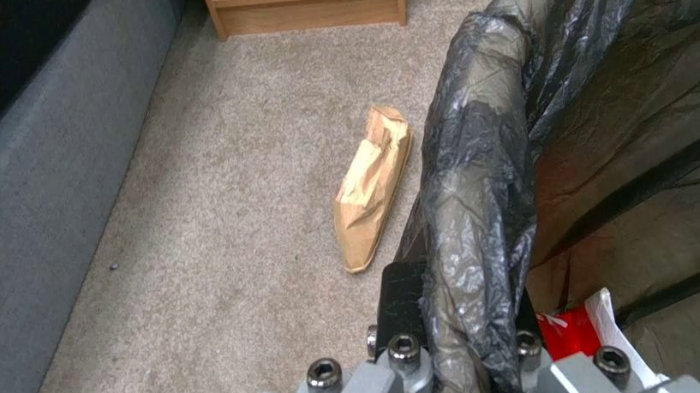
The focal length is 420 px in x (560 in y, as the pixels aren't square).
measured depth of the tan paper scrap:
0.57 m
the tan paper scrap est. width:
0.08 m
